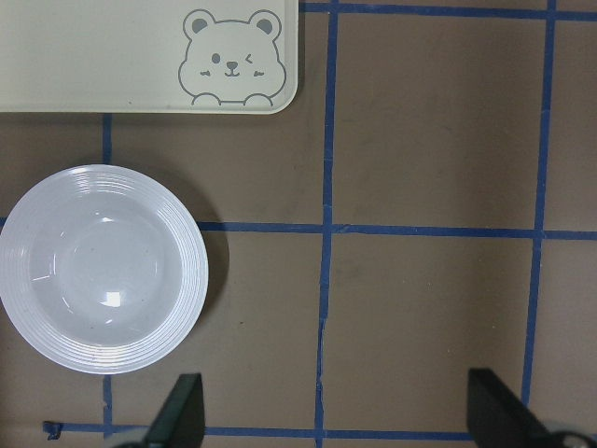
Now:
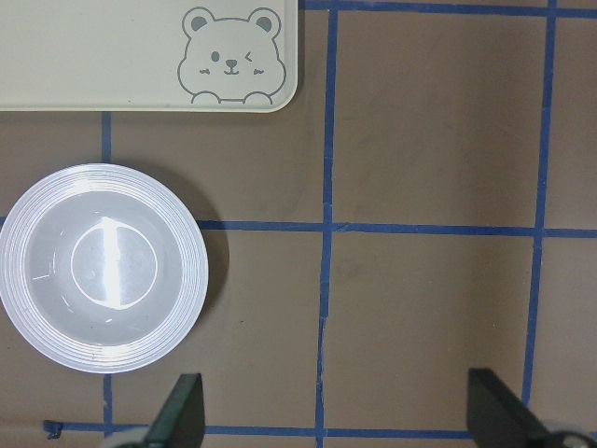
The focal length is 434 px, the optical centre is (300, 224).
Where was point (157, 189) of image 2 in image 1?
[157, 191]
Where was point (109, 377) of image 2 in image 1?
[109, 378]
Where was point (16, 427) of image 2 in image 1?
[15, 427]
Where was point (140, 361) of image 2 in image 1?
[140, 362]
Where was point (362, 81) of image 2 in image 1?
[362, 83]
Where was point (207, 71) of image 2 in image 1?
[208, 73]
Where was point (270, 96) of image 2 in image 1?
[270, 98]
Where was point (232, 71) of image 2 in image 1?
[233, 73]
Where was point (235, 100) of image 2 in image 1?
[236, 102]
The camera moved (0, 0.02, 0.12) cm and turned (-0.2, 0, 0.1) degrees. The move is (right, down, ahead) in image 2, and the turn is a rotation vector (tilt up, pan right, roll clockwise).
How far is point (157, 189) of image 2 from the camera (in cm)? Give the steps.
Match in image 1: (157, 191)
Lens distortion: small
Corrected for the turn = (157, 191) rotated by (0.2, 0, -0.1) degrees = (157, 190)
Disparity in y = 190 - 189 = 1 px, too small to triangulate
Depth by eye ≈ 45.2 cm
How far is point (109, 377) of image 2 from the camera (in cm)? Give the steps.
Match in image 1: (109, 378)
Lens distortion: small
Corrected for the turn = (109, 378) rotated by (0.2, 0, -0.1) degrees = (110, 377)
Disparity in x = 110 - 109 = 1 px, too small to triangulate
Depth by eye ≈ 50.2 cm
